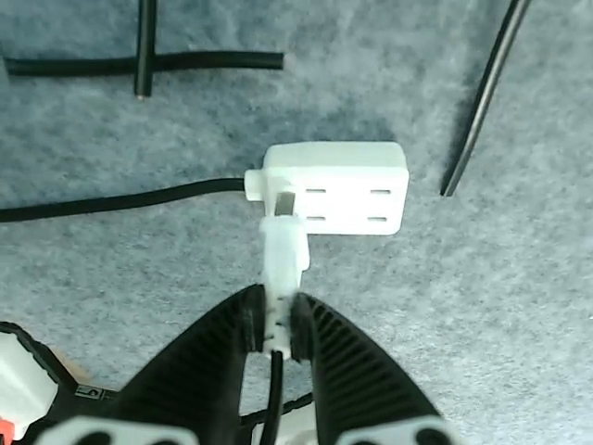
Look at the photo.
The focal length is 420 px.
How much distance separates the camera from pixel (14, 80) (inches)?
5.3 in

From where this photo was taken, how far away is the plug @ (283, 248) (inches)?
5.1 in

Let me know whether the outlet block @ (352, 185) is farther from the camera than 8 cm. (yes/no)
Yes

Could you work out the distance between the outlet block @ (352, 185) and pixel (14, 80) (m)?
0.115 m

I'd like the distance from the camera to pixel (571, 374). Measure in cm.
24.1 cm

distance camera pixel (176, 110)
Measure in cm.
14.2 cm

